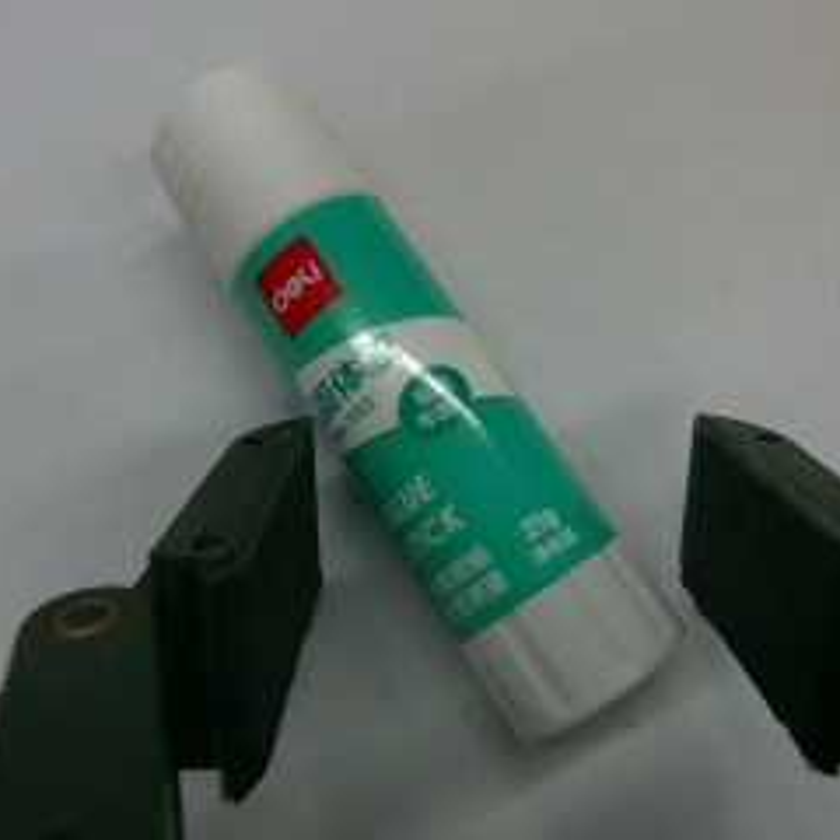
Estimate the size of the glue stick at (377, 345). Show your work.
Real span ~ 9.7 cm
Opposite edges: (202, 83), (612, 697)
Apparent span = sqrt((612 - 202)**2 + (697 - 83)**2) = 738 px
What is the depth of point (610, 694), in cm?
8.7
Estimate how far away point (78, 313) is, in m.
0.12
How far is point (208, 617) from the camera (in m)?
0.06
